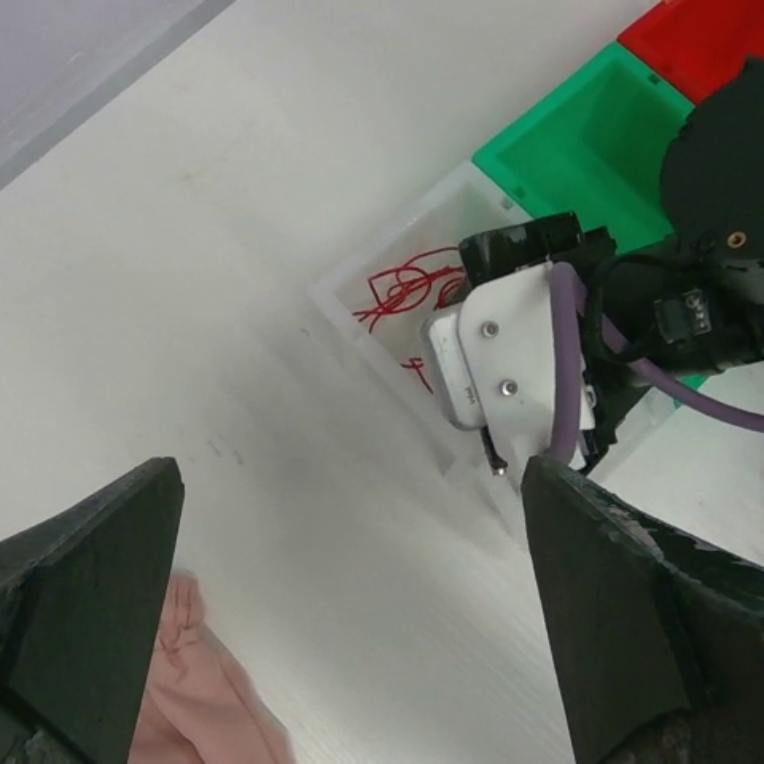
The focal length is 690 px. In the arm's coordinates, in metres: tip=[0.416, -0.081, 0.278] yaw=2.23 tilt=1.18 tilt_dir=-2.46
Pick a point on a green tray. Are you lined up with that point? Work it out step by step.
Green tray: at (575, 158)
Where the gripper would land, going straight down: (379, 548)
Offset right in the picture ≈ 0.136 m
Offset up in the picture ≈ 0.257 m
Picture right, in the arm's axes = (cos(yaw), sin(yaw)) = (cos(2.23), sin(2.23)) = (-0.612, 0.790)
Picture up, in the arm's axes = (-sin(yaw), cos(yaw)) = (-0.790, -0.612)
Move = offset right × picture right + offset up × picture up = 0.136 × (-0.612, 0.790) + 0.257 × (-0.790, -0.612) = (-0.286, -0.050) m
Target = tip + move = (0.416, -0.081) + (-0.286, -0.050) = (0.130, -0.131) m
Length of the move = √((-0.286)² + (-0.050)²) = 0.290 m
Lined up (within 0.02 m)? 0.290 ≥ 0.02, so no
